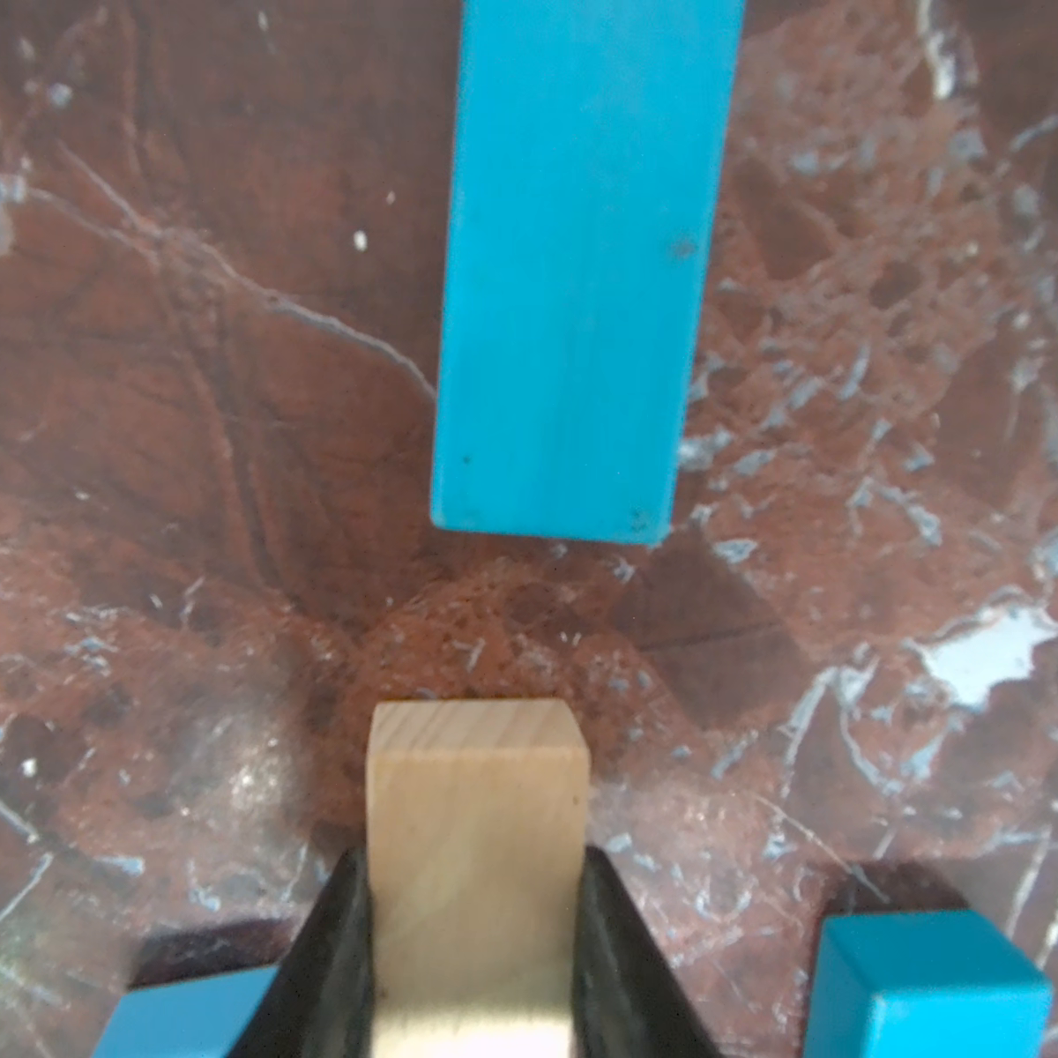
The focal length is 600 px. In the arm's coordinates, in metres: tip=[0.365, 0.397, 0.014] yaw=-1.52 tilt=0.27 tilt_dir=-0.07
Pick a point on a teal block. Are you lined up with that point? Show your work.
Teal block: at (577, 273)
Spot straight below the gripper: (475, 867)
Gap right in the picture ≈ 0.010 m
Gap up in the picture ≈ 0.082 m
Picture right, in the arm's axes = (cos(yaw), sin(yaw)) = (cos(-1.52), sin(-1.52)) = (0.051, -0.999)
Picture up, in the arm's axes = (-sin(yaw), cos(yaw)) = (0.999, 0.051)
Move = gap right · picture right + gap up · picture up = 0.010 · (0.051, -0.999) + 0.082 · (0.999, 0.051) = (0.082, -0.006) m
New position = tip + move = (0.365, 0.397) + (0.082, -0.006) = (0.447, 0.391) m
Length of the move = √(0.082² + (-0.006)²) = 0.082 m
Lined up (within 0.02 m)? 0.082 ≥ 0.02, so no
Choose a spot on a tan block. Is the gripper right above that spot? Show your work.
Tan block: at (478, 807)
Spot straight below the gripper: (475, 867)
Gap right in the picture ≈ -0.001 m
Gap up in the picture ≈ 0.019 m
Picture right, in the arm's axes = (cos(yaw), sin(yaw)) = (cos(-1.52), sin(-1.52)) = (0.051, -0.999)
Picture up, in the arm's axes = (-sin(yaw), cos(yaw)) = (0.999, 0.051)
Move = gap right · picture right + gap up · picture up = -0.001 · (0.051, -0.999) + 0.019 · (0.999, 0.051) = (0.019, 0.002) m
New position = tip + move = (0.365, 0.397) + (0.019, 0.002) = (0.384, 0.399) m
Length of the move = √(0.019² + 0.002²) = 0.019 m
Lined up (within 0.02 m)? 0.019 < 0.02, so yes
